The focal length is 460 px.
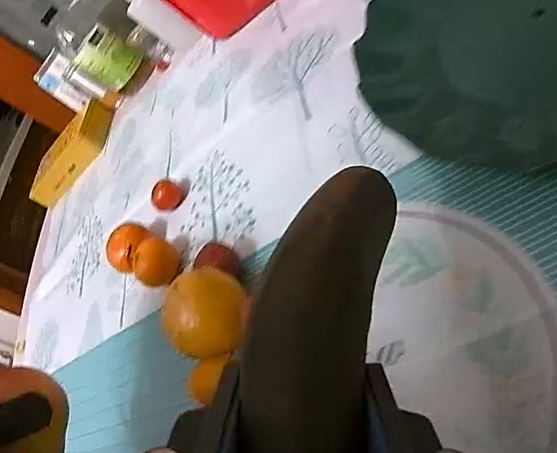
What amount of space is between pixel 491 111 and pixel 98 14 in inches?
24.18

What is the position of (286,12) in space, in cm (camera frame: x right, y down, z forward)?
(0.7, -23.0, 44.8)

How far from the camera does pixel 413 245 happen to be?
0.729 feet

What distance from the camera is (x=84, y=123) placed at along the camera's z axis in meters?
0.65

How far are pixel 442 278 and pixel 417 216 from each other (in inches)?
1.56

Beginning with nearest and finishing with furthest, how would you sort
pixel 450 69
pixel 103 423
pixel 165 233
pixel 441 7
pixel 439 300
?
1. pixel 439 300
2. pixel 450 69
3. pixel 441 7
4. pixel 103 423
5. pixel 165 233

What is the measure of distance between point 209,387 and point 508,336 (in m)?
0.16

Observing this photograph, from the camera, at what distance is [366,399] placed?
0.329ft

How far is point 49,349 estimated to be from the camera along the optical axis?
48.2 cm

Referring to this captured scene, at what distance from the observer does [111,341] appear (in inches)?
15.13

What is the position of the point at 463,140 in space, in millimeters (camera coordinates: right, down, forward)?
(89, -43, 203)

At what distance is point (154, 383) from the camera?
0.32 meters

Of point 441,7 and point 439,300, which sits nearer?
point 439,300

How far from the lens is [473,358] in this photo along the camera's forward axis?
0.18m

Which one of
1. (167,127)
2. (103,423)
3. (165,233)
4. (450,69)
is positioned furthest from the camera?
(167,127)

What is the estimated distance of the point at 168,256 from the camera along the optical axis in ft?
1.13

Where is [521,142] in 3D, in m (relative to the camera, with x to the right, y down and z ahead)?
(0.111, -0.040, 0.184)

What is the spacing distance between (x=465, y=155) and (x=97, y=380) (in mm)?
358

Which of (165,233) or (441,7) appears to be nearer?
(441,7)

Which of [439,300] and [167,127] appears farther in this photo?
[167,127]

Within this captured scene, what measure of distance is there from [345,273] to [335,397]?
0.117 feet

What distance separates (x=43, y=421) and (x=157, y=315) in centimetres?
17.5

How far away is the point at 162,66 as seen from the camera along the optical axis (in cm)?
62.5
